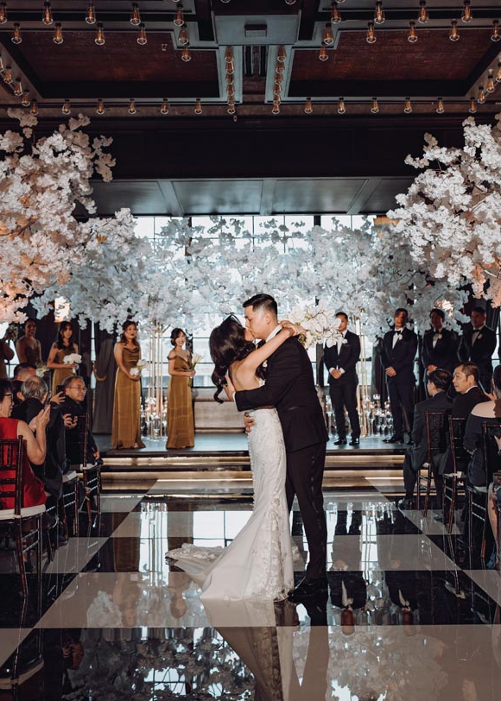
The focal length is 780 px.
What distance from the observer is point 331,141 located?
10.1m

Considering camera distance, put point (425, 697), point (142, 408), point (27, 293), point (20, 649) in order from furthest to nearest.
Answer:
point (142, 408), point (27, 293), point (20, 649), point (425, 697)

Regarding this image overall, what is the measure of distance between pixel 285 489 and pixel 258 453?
0.91 feet

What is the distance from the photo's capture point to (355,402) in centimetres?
1158

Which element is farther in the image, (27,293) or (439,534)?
(27,293)

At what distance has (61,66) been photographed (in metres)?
8.25

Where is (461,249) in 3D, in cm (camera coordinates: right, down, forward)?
(231, -110, 853)

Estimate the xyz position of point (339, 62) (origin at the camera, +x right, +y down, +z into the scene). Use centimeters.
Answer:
(94, -302, 817)

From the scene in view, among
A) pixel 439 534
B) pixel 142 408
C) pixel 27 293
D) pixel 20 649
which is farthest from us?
pixel 142 408

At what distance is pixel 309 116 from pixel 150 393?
5.85 meters

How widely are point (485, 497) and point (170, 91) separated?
565cm

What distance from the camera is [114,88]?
28.6ft

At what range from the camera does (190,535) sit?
647 centimetres

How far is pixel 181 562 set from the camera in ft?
18.3

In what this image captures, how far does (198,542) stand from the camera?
6.17m

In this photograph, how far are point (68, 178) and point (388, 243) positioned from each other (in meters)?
5.82

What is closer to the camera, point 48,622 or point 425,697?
point 425,697

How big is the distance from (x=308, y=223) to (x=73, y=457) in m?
10.0

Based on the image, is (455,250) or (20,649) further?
(455,250)

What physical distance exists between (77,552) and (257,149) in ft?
19.7

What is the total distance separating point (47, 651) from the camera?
375 centimetres

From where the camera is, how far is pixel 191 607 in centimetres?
449

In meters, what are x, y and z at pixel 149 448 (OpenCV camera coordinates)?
(-1.46, 1.42, 11.39)
